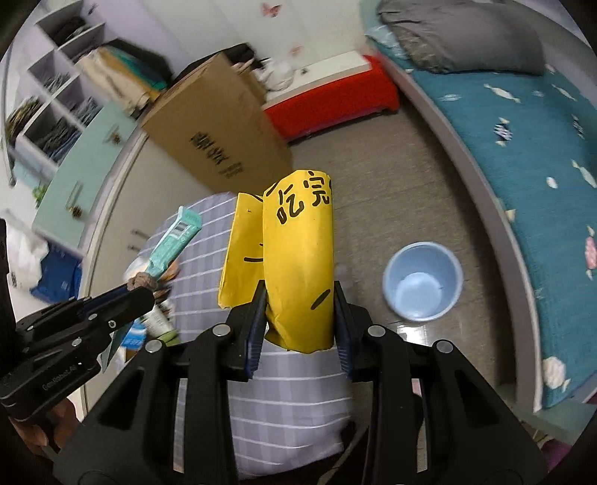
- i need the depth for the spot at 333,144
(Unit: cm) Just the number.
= 136.5
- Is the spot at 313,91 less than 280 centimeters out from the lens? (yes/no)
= Yes
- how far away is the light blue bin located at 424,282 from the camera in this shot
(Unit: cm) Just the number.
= 79.8
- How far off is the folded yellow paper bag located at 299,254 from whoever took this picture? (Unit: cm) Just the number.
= 10.1
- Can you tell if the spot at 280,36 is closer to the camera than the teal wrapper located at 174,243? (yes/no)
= No
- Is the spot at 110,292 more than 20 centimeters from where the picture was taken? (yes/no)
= No
